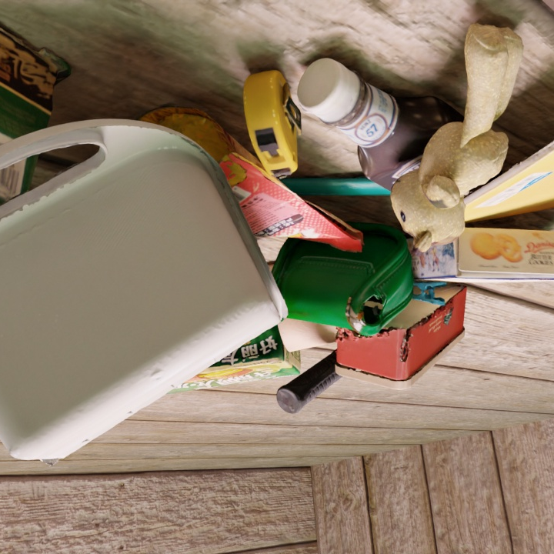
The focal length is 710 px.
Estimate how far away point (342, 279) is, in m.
0.612
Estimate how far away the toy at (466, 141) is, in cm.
46.2
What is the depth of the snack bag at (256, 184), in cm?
55.6
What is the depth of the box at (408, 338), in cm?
74.6
